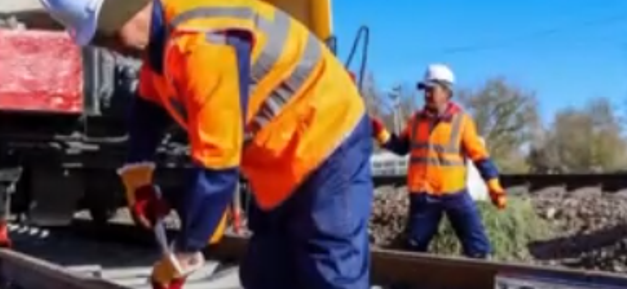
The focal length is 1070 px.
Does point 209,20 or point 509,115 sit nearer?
point 209,20

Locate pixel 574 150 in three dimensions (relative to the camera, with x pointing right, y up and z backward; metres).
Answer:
(12.33, -0.30, -50.34)

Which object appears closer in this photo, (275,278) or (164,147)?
(275,278)

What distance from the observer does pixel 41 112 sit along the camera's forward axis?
18.0ft

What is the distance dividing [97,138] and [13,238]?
230 centimetres

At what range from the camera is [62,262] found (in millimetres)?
6430

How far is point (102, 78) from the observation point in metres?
5.87

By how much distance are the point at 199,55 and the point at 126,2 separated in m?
0.29

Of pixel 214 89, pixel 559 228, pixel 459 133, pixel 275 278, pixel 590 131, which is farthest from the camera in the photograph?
pixel 590 131

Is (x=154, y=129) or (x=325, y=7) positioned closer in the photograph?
(x=154, y=129)

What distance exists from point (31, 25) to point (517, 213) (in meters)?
4.90

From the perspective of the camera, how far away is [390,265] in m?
4.56

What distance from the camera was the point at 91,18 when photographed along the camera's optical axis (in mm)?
2700

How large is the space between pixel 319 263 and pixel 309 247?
5cm

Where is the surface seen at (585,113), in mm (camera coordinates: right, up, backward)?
(14577, 1647, -57028)

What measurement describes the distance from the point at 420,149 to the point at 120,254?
2.07 m

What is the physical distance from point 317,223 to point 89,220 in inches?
227

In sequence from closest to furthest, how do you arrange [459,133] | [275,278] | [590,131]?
[275,278] < [459,133] < [590,131]

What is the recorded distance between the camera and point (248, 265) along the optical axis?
10.7 feet

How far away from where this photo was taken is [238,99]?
2589mm

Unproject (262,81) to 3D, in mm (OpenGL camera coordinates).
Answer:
(-133, 165, -2816)

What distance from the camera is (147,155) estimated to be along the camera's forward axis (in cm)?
328

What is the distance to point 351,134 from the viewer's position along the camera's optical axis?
301 cm
